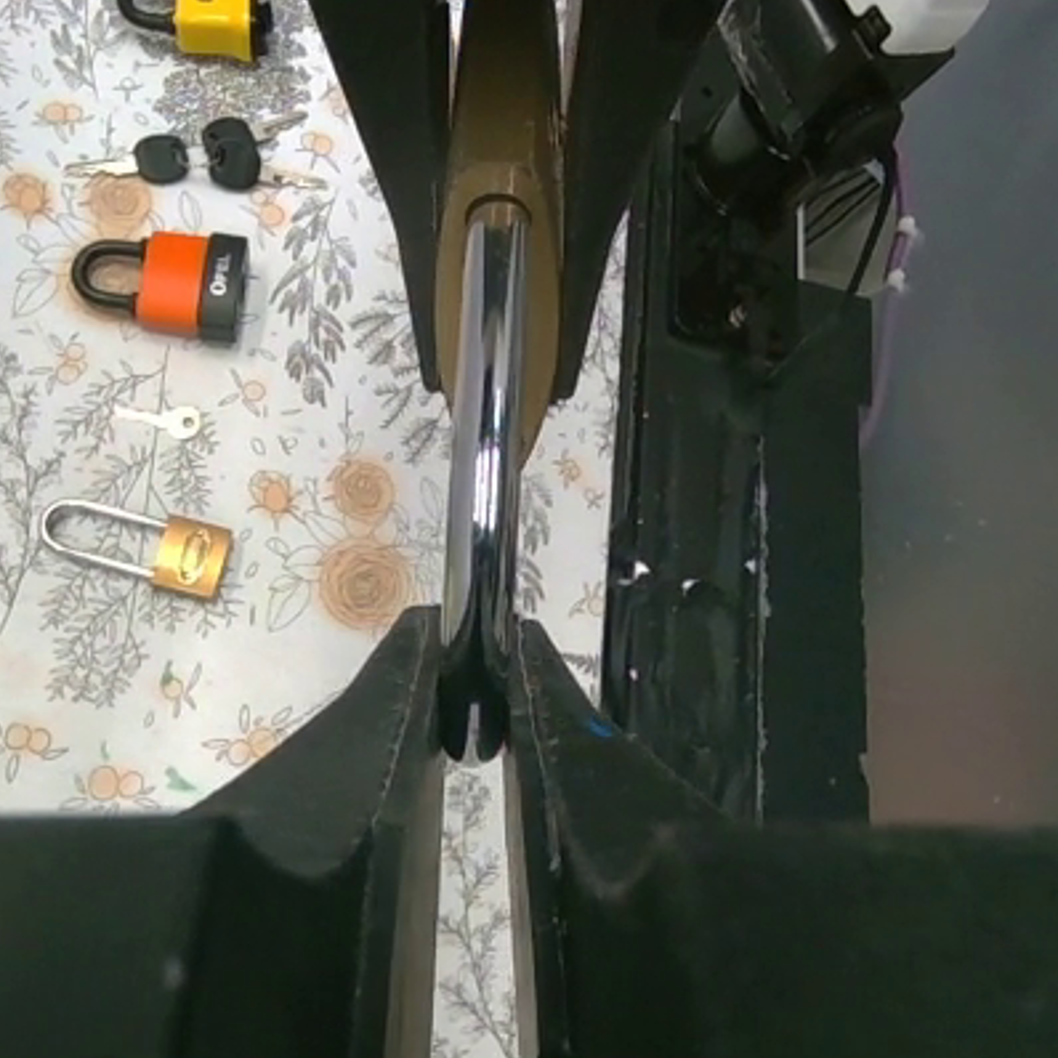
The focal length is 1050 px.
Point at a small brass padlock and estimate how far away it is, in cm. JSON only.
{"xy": [190, 562], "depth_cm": 41.7}
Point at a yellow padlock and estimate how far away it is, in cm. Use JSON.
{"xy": [219, 17], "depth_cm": 47.5}
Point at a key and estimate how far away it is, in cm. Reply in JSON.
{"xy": [182, 421], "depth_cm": 44.3}
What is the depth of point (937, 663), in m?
0.51
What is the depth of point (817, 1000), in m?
0.03
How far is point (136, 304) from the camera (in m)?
0.44
